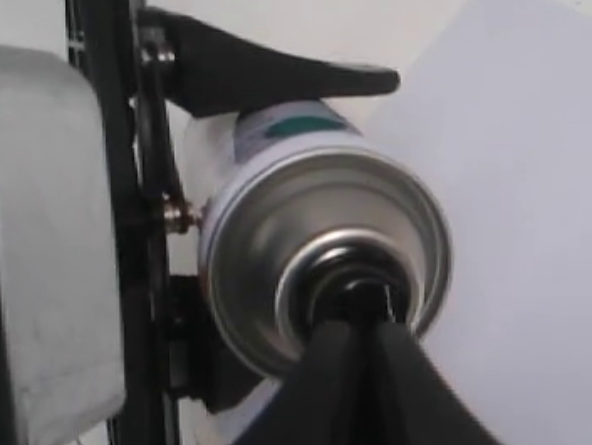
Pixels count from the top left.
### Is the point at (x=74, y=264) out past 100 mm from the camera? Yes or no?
yes

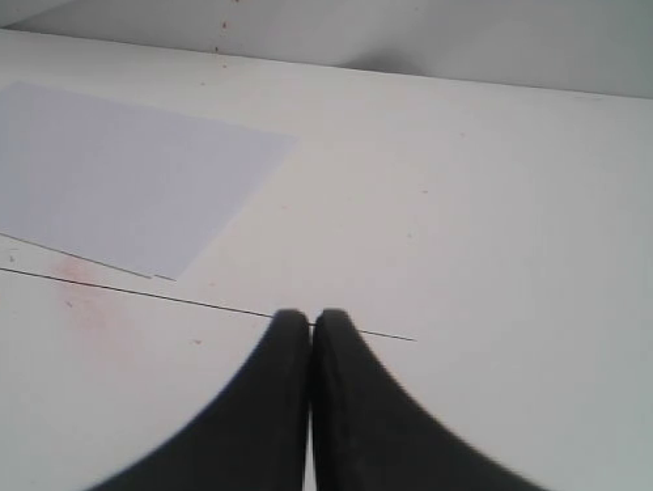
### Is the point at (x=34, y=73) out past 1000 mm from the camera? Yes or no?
no

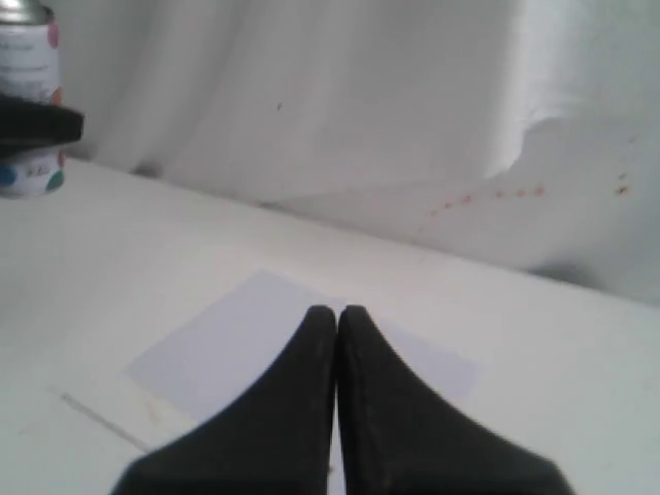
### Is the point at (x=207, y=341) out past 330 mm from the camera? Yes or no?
yes

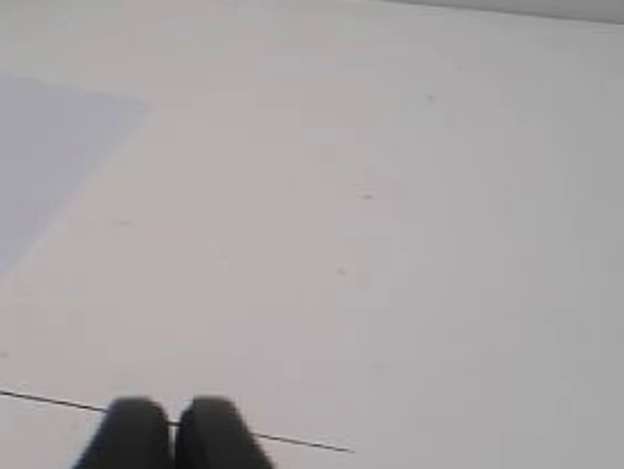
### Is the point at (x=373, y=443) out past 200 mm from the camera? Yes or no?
yes

